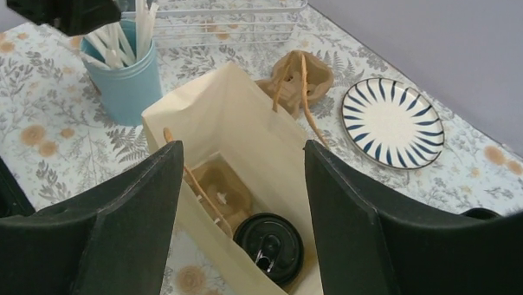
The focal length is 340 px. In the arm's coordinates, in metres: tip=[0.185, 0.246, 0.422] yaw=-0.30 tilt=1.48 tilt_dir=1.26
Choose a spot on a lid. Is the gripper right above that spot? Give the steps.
Lid: at (266, 235)
Going straight down, the gripper lands at: (221, 283)
Error right in the image ≈ 0.051 m
Error up in the image ≈ 0.039 m
Image right, in the arm's axes = (cos(yaw), sin(yaw)) = (cos(-0.30), sin(-0.30)) = (0.955, -0.296)
Image up, in the arm's axes = (-sin(yaw), cos(yaw)) = (0.296, 0.955)
Move = error right × image right + error up × image up = 0.051 × (0.955, -0.296) + 0.039 × (0.296, 0.955) = (0.060, 0.022) m
Target = tip + move = (0.185, 0.246) + (0.060, 0.022) = (0.245, 0.268) m
Length of the move = √(0.060² + 0.022²) = 0.064 m
Lined up (within 0.02 m)? 0.064 ≥ 0.02, so no
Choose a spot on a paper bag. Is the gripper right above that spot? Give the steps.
Paper bag: at (220, 114)
Going straight down, the gripper lands at: (221, 283)
Error right in the image ≈ -0.013 m
Error up in the image ≈ 0.164 m
Image right, in the arm's axes = (cos(yaw), sin(yaw)) = (cos(-0.30), sin(-0.30)) = (0.955, -0.296)
Image up, in the arm's axes = (-sin(yaw), cos(yaw)) = (0.296, 0.955)
Move = error right × image right + error up × image up = -0.013 × (0.955, -0.296) + 0.164 × (0.296, 0.955) = (0.036, 0.160) m
Target = tip + move = (0.185, 0.246) + (0.036, 0.160) = (0.221, 0.406) m
Length of the move = √(0.036² + 0.160²) = 0.164 m
Lined up (within 0.02 m)? 0.164 ≥ 0.02, so no
